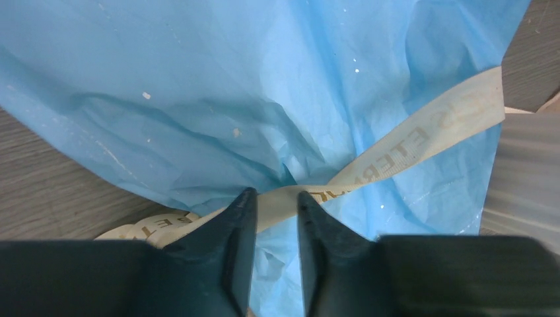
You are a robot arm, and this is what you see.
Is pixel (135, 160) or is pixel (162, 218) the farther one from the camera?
pixel (162, 218)
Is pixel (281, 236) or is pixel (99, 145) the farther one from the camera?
pixel (281, 236)
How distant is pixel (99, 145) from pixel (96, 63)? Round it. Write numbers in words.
four centimetres
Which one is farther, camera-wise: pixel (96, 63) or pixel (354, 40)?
pixel (354, 40)
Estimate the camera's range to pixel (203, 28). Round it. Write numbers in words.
twelve centimetres
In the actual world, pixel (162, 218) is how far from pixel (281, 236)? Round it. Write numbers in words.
seven centimetres
